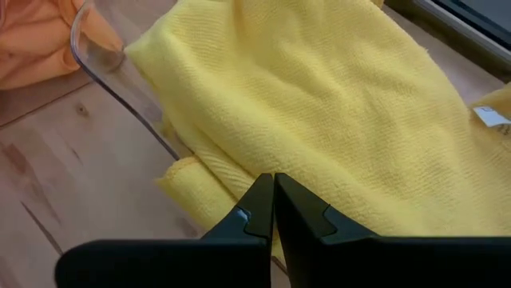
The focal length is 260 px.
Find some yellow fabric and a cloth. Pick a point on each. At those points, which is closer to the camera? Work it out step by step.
Yellow fabric: at (306, 94), depth ≈ 14.5 cm
Cloth: at (36, 20), depth ≈ 20.5 cm
Comparison: 14.5 < 20.5
Closer: yellow fabric
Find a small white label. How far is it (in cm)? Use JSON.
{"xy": [492, 118], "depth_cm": 14.3}
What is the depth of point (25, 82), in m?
0.228
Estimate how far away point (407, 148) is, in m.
0.137
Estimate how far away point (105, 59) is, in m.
0.246
